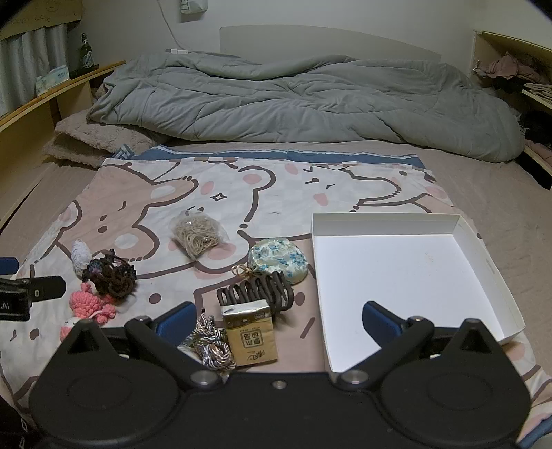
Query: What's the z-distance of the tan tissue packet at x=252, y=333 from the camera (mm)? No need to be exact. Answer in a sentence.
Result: The tan tissue packet at x=252, y=333 lies at roughly 273 millimetres from the camera.
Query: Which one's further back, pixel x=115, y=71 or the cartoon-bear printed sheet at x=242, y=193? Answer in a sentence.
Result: Comparing the cartoon-bear printed sheet at x=242, y=193 and pixel x=115, y=71, the more distant object is pixel x=115, y=71.
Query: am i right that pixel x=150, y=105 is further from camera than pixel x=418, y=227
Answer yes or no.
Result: yes
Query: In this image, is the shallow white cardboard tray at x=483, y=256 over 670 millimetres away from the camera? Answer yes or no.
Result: no
